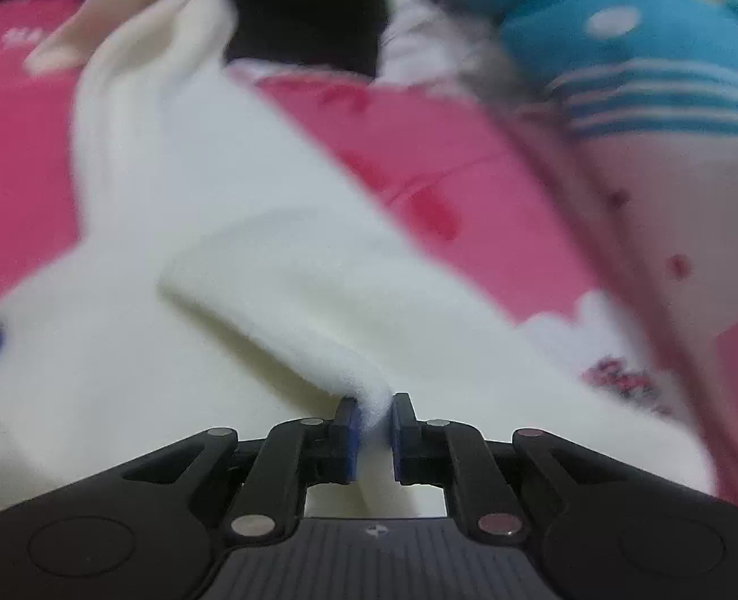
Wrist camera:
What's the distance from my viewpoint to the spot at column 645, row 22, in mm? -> 273 mm
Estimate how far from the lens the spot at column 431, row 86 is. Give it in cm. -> 40.7 cm
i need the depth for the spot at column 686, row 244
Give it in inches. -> 10.5 in
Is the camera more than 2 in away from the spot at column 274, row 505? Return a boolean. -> true
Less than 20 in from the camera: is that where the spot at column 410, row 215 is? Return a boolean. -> true
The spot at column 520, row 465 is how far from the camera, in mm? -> 81 mm
